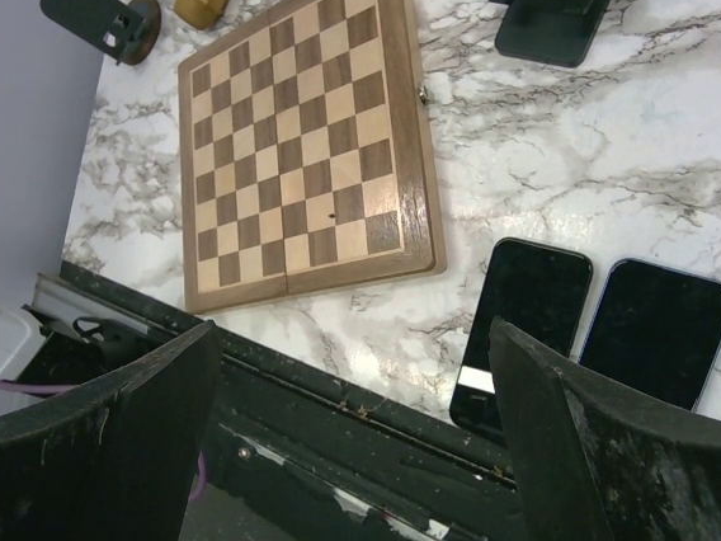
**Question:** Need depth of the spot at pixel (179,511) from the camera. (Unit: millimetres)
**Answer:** It's 120 millimetres away.

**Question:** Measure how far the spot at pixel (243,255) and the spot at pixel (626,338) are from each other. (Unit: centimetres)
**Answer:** Around 33.8 centimetres.

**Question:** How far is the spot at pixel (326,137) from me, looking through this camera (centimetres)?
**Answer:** About 44.2 centimetres from the camera.

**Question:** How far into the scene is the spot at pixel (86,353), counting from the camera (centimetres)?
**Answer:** It's 49.6 centimetres away.

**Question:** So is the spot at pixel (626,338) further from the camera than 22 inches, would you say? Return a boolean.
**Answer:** false

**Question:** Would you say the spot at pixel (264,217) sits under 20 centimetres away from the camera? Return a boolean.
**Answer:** false

